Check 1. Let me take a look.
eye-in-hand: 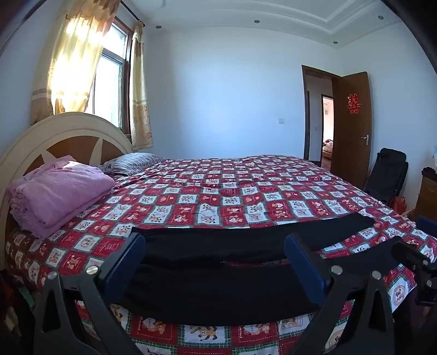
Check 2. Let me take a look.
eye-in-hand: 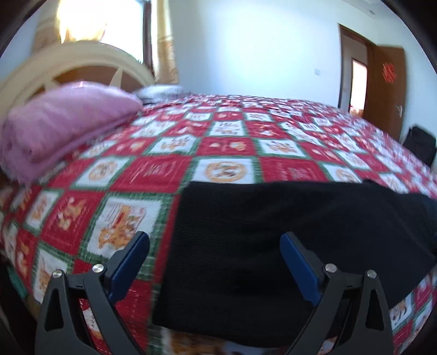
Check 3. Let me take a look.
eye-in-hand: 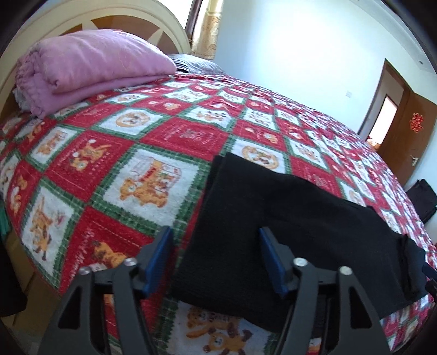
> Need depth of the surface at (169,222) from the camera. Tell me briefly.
I'd say 0.13 meters.
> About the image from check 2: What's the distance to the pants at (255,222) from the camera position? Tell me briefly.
0.13 meters.
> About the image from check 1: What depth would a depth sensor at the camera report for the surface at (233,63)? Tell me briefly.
It's 2.05 meters away.
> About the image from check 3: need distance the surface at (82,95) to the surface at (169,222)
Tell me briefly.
Around 0.37 meters, point to point.
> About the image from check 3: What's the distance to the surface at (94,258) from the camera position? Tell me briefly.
I'd say 0.10 meters.
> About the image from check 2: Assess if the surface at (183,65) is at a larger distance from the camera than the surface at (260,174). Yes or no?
yes
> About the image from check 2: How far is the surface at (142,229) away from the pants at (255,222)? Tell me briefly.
Around 0.10 meters.
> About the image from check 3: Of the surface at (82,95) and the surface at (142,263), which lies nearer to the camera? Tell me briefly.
Looks like the surface at (142,263).
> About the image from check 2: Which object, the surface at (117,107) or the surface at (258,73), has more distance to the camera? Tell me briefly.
Probably the surface at (258,73).
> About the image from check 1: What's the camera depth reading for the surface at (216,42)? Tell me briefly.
The depth is 1.92 meters.
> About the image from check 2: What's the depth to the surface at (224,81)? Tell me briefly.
It's roughly 1.96 meters from the lens.
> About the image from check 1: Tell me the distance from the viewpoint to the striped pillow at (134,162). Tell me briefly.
I'd estimate 1.28 meters.
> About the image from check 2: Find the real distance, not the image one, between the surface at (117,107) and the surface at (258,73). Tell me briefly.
2.08 meters
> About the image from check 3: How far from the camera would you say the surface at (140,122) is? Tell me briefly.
Approximately 0.22 meters.
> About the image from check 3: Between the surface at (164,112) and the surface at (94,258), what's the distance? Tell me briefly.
It's about 0.24 meters.
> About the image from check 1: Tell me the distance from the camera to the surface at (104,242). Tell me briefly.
About 0.42 meters from the camera.
